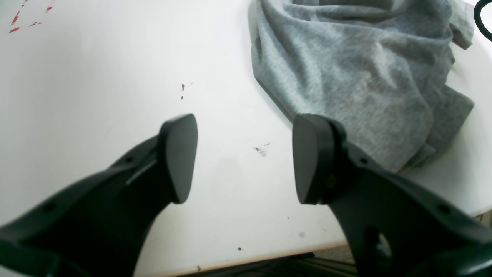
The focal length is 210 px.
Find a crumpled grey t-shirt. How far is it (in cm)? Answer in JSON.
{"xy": [357, 77], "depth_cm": 22.6}
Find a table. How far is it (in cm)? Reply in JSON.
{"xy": [96, 95], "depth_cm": 25.9}
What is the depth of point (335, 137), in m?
0.081
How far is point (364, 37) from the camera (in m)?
0.227
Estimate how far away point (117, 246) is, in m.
0.066
